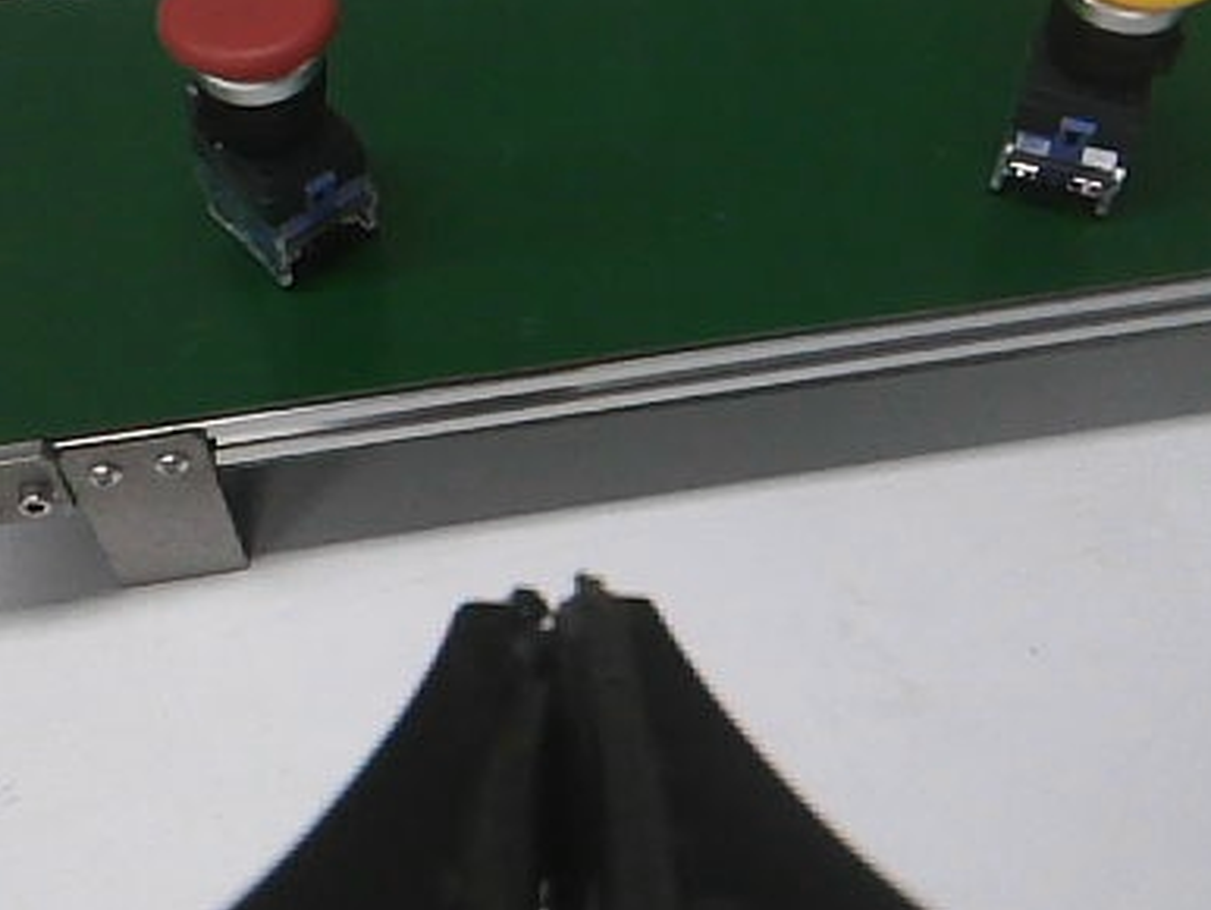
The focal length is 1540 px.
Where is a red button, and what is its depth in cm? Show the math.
Position in the image: (252, 10)
Edge pixels: (158, 14), (337, 14)
Span in the image = 337 − 158 = 179 px
Physical span ≈ 3.8 cm
Distance from the camera = focal length × physical span / span in the image = 1540 × 3.8 / 179 = 32.7 cm
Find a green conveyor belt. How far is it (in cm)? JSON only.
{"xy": [698, 133], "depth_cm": 41.3}
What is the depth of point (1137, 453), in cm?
44.3
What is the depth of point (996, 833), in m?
0.38
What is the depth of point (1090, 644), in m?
0.41
